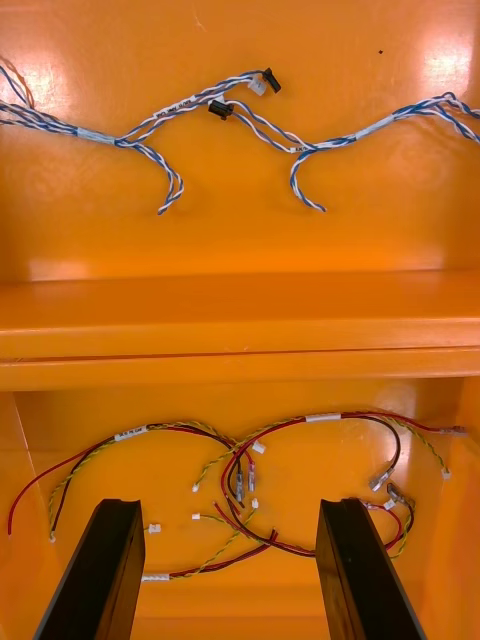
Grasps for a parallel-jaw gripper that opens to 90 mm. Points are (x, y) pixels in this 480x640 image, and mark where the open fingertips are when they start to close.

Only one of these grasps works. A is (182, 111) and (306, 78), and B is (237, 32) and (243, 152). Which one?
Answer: A

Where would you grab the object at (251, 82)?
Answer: [[200, 120], [285, 69]]

